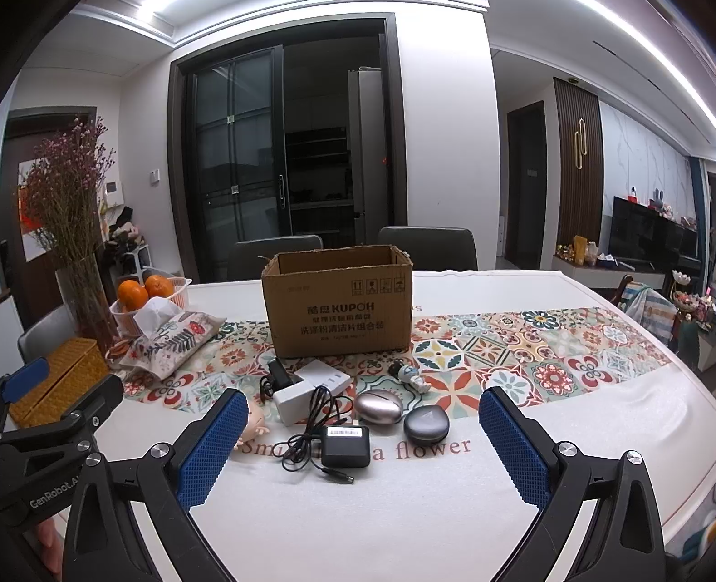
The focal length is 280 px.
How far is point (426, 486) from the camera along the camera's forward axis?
0.753 ft

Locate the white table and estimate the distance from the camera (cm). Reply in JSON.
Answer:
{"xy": [404, 519], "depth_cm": 19.6}

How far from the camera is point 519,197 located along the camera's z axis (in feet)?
10.17

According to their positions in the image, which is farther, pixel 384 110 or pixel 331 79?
pixel 331 79

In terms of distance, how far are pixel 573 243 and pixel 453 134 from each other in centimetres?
196.0

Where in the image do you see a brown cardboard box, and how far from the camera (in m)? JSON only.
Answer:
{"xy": [340, 301], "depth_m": 0.420}

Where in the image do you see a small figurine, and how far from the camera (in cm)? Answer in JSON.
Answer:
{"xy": [410, 376], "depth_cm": 37.3}

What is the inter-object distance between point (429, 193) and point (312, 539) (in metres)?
1.64

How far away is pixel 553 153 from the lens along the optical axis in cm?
210.4

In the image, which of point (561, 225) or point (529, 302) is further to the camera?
point (561, 225)

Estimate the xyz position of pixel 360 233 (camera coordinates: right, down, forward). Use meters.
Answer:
(0.020, -0.394, 1.893)

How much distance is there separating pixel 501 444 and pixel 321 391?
0.892 feet

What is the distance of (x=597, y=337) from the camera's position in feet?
1.43

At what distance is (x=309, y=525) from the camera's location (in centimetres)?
19.5

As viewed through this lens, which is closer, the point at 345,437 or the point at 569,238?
the point at 345,437

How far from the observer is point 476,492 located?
0.21 metres

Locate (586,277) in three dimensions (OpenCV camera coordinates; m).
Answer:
(2.163, -0.171, 2.002)

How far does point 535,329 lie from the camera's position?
1.623 ft

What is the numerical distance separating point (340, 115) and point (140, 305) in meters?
3.35

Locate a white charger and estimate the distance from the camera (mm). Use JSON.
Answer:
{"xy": [292, 401], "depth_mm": 314}

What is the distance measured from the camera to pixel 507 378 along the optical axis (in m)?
0.37

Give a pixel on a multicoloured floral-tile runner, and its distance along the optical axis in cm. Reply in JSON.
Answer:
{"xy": [517, 351], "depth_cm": 43.5}
